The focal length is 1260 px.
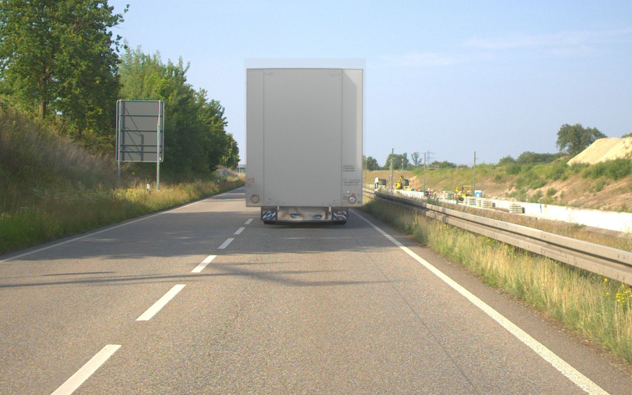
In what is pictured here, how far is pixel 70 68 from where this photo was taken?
218ft

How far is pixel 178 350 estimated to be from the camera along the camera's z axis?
10.9m

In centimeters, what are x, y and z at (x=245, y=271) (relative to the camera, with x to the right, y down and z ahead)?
(-107, 112, 1924)

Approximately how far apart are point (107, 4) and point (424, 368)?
62.9 m

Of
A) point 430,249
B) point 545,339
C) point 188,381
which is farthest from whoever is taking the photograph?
point 430,249

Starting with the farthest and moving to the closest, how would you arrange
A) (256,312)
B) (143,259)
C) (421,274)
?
(143,259) > (421,274) > (256,312)

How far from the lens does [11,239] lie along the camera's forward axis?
77.8 feet

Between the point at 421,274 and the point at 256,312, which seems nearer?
the point at 256,312

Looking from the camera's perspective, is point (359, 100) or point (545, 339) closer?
point (545, 339)

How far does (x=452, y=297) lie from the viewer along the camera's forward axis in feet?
50.8

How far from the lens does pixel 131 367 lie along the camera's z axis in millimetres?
9901

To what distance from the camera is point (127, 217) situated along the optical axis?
38.2 m

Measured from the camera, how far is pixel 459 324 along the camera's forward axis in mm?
12710

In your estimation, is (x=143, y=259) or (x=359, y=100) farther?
(x=359, y=100)

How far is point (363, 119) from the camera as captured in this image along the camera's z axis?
32575mm

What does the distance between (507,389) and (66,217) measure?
22066 mm

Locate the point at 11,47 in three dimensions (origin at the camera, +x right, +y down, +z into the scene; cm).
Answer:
(-1638, -802, 6797)

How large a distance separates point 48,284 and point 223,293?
9.18 feet

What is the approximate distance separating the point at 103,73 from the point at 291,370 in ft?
197

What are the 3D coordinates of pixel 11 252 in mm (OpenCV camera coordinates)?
(-5650, 1017, 23472)

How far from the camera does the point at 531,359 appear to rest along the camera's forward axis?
1036cm

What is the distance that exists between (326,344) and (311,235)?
18888mm

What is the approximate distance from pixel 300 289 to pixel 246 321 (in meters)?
3.45
